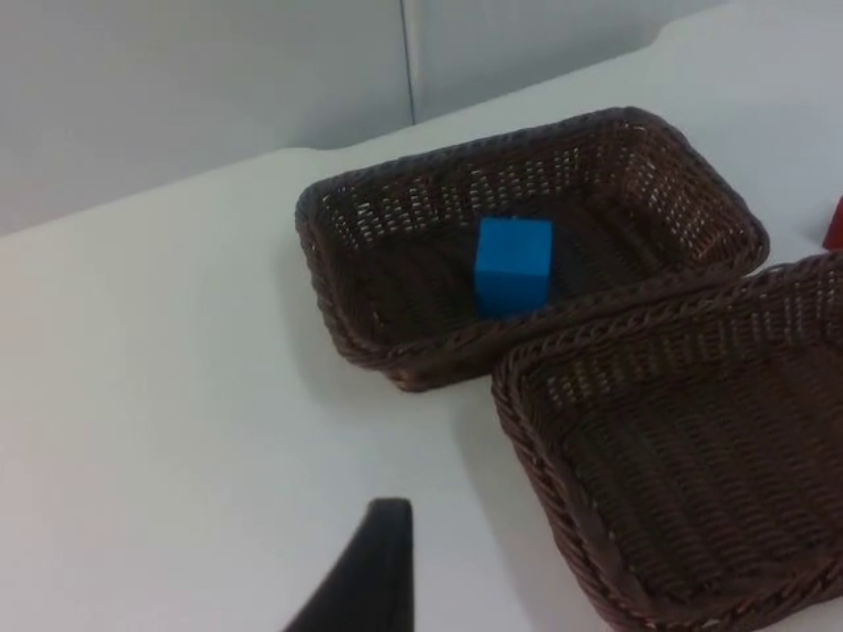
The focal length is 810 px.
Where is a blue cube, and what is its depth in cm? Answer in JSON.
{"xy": [516, 246], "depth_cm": 54.0}
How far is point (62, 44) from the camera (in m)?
0.609
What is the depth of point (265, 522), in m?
0.492
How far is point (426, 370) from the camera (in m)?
0.516
